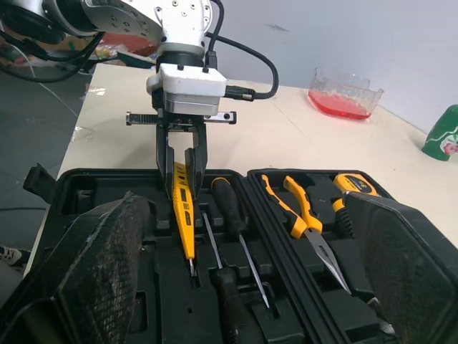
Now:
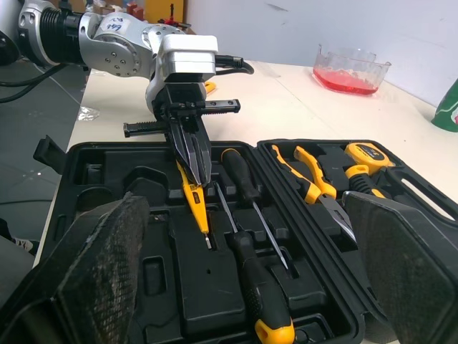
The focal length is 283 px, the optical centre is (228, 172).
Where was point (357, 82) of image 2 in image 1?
[351, 107]
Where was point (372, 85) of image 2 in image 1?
[365, 111]
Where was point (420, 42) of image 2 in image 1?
[412, 71]
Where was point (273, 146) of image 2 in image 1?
[262, 176]
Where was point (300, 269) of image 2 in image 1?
[281, 308]
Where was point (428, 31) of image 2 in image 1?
[420, 61]
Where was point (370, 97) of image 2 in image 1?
[363, 123]
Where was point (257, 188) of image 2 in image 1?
[245, 219]
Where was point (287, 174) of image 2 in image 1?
[274, 206]
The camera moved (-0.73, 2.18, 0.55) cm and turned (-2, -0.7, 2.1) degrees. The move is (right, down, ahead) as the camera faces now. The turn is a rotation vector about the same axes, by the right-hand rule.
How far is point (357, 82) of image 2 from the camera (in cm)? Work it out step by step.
Match in image 1: (351, 107)
Lens distortion: small
Without the rotation = (351, 107) rotated by (2, 0.7, -2.1) degrees = (354, 92)
Shift in y = 92 - 82 = 10 px
Pixels from centre = 92 - 172 = -80 px
Depth = (focal length × move down - pixels from centre × move ahead) / shift = (283 × 2.18 - (-80) × 0.55) / 10 = (616.94 - (-44)) / 10 = 660.94 / 10 = 66.1 cm
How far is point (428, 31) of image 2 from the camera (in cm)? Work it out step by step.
Match in image 1: (420, 61)
Lens distortion: small
Without the rotation = (420, 61) rotated by (2, 0.7, -2.1) degrees = (424, 41)
Shift in y = 41 - 31 = 10 px
Pixels from centre = 41 - 172 = -131 px
Depth = (focal length × move down - pixels from centre × move ahead) / shift = (283 × 2.18 - (-131) × 0.55) / 10 = (616.94 - (-72.05)) / 10 = 688.99 / 10 = 68.9 cm
